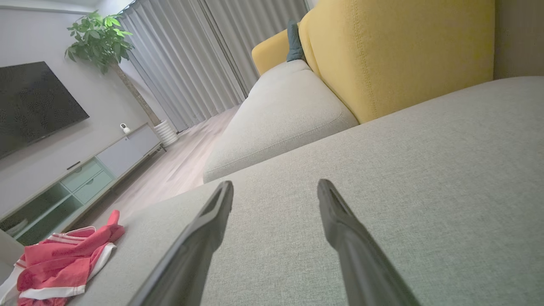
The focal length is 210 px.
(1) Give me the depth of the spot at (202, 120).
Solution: 4064 mm
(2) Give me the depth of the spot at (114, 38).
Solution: 2696 mm
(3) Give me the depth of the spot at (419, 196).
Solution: 226 mm
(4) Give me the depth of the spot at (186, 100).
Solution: 3885 mm
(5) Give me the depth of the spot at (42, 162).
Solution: 1986 mm
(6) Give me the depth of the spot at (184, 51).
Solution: 3452 mm
